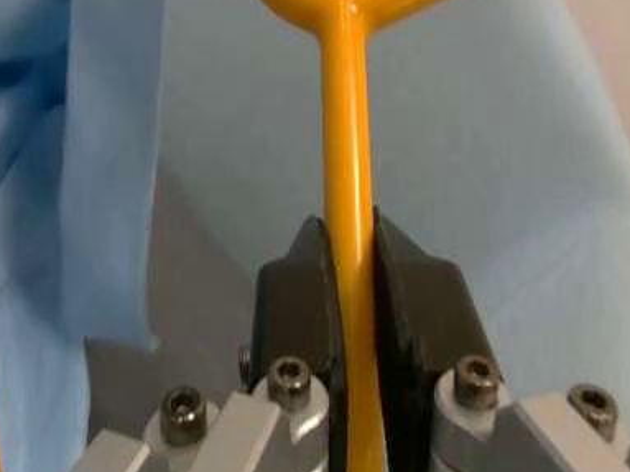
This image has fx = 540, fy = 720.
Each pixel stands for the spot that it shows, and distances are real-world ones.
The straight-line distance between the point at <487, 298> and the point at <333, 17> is 42.6 cm.
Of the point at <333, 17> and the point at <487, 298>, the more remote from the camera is the point at <487, 298>.
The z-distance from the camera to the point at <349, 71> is 13.7 cm.
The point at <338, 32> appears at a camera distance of 13.9 cm.
